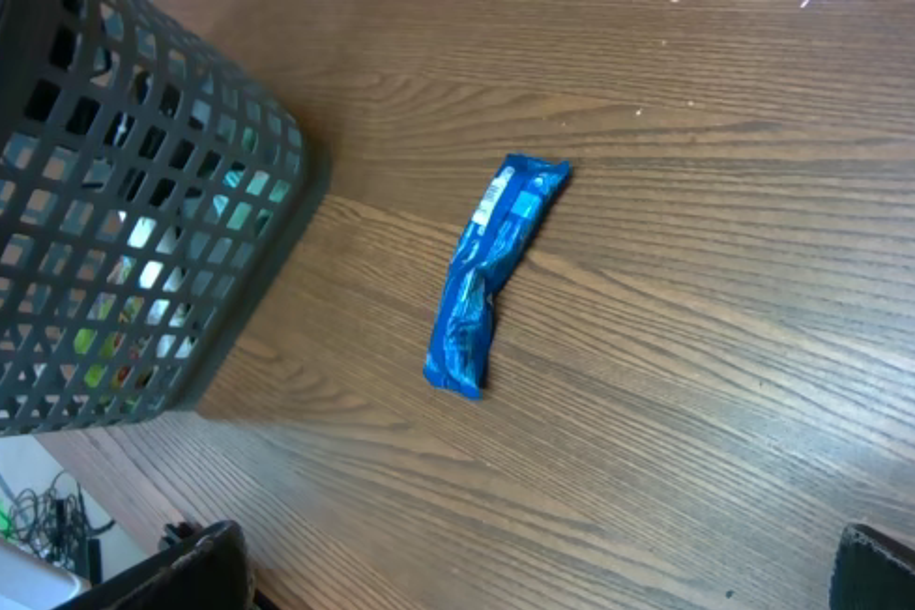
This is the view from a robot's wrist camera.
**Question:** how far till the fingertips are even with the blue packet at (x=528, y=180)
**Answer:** 37.5 cm

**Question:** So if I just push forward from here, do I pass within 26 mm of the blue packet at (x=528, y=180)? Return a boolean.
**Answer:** True

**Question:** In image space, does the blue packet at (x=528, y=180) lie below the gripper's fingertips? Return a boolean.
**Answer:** False

